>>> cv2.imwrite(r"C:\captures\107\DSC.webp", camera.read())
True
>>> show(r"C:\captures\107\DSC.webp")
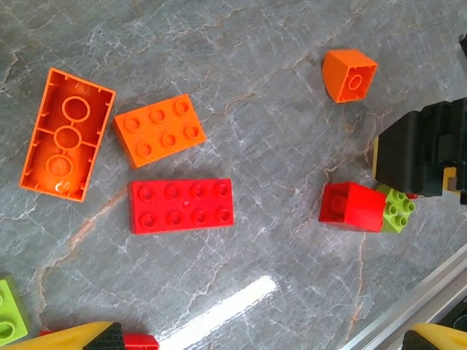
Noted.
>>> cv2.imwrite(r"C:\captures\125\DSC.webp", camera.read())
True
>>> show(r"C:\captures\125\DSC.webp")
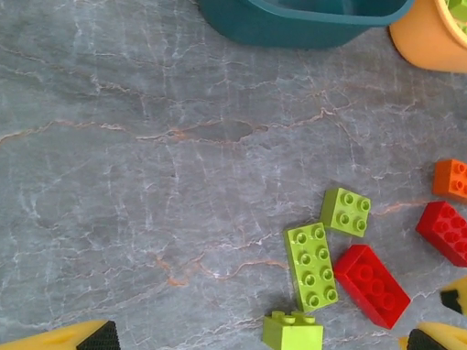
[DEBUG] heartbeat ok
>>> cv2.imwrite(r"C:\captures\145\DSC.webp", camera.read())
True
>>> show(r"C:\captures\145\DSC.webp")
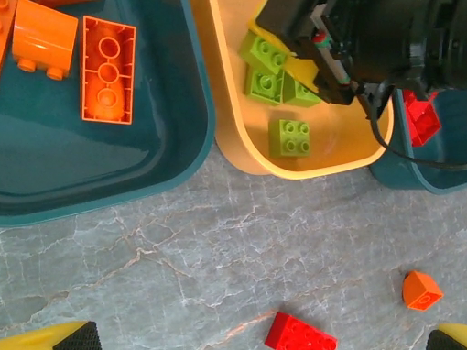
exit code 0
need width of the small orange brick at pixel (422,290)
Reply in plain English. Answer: About 4.1 cm, judging by the image.
